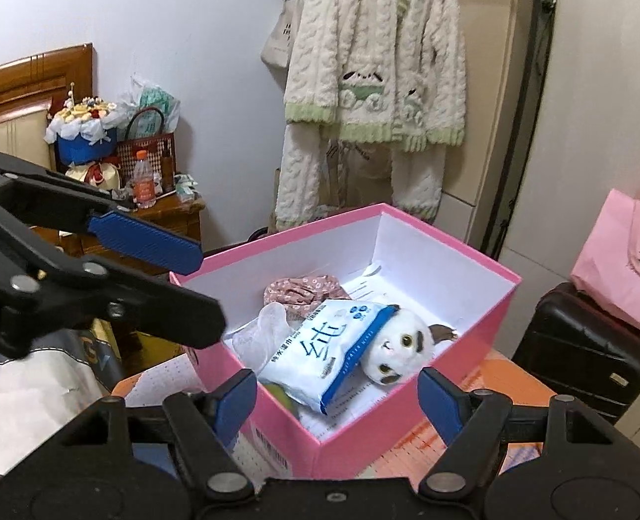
What's the spatial distance between the surface at (408, 445) and the surface at (323, 113)?
~770 mm
Which sits closer to the camera, the surface at (323, 113) or the surface at (363, 389), in this frame?
The surface at (363, 389)
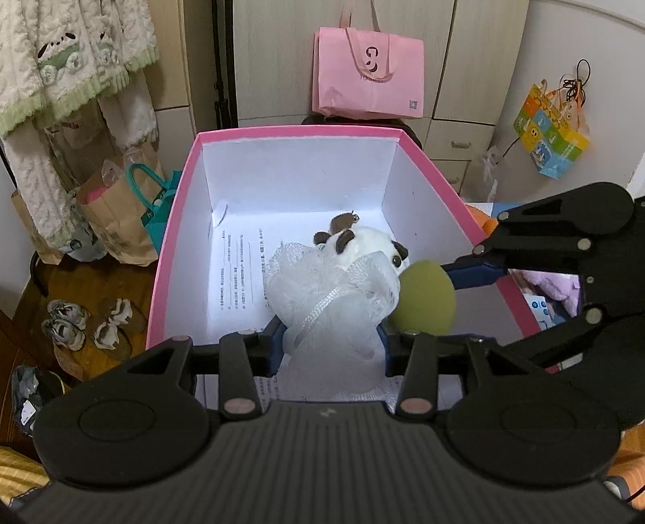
What's the spatial distance between the surface at (511, 97) and the surface at (317, 15)?
~845 mm
Which sits closer to the camera, the surface at (536, 308) or the surface at (511, 97), in this frame?
The surface at (536, 308)
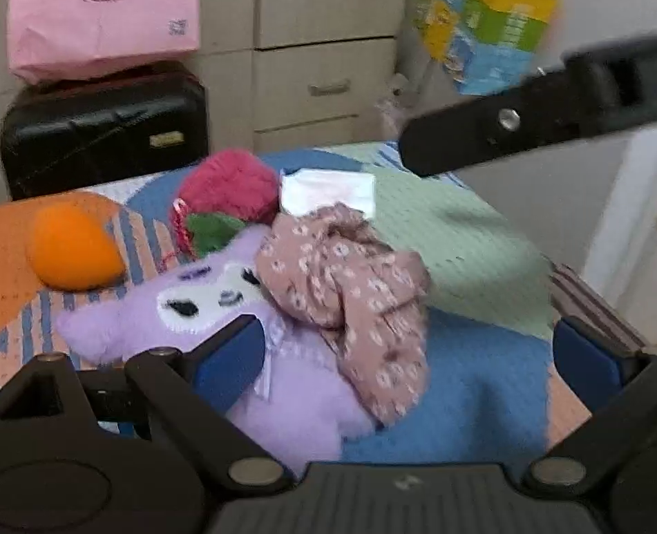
What's the spatial distance between the surface at (54, 237) and the surface at (570, 412)?
~243 mm
Which sits closer to the camera, the surface at (173, 64) or the surface at (537, 348), in this frame?
The surface at (537, 348)
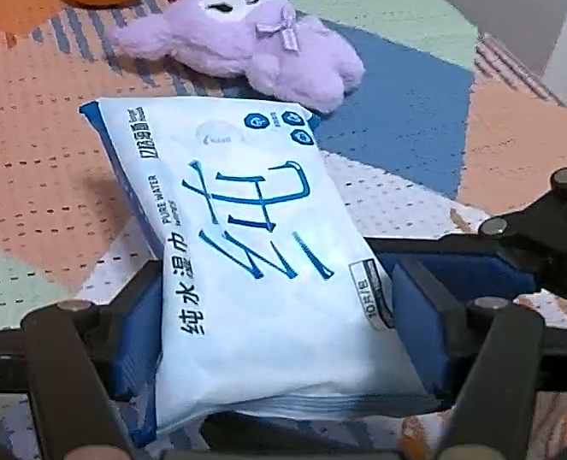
What's the spatial distance between the surface at (246, 120) and the surface at (386, 329)?
~81 mm
Which sits closer to the camera, the surface at (386, 329) or the surface at (285, 179), in this frame?
The surface at (386, 329)
